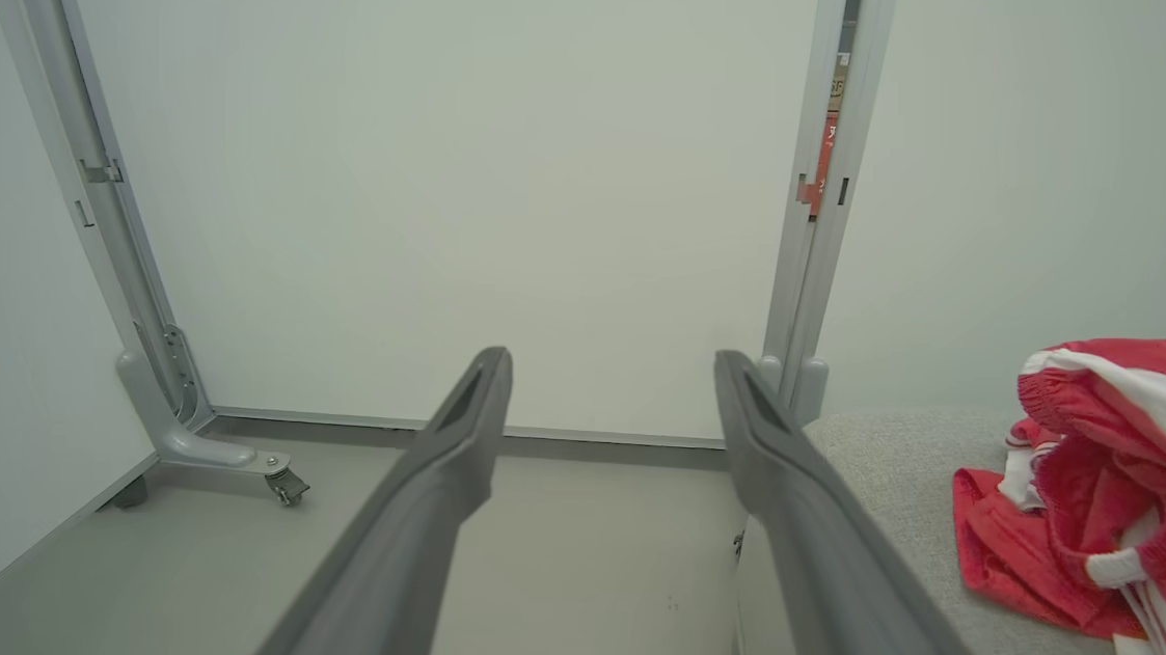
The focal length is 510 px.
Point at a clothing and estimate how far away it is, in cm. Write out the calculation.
Pixel: (1115, 499)
Edge pixels: (1106, 338), (1106, 638)
Apparent span = 638 - 338 = 300 px
True span ≈ 14.9 cm
Distance = focal length · true span / apparent span = 510 · 14.9 / 300 = 25.3 cm
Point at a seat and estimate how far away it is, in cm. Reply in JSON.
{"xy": [897, 459], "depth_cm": 38.7}
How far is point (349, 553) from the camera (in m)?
0.066
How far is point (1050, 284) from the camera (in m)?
0.677
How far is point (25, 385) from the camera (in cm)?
58.7
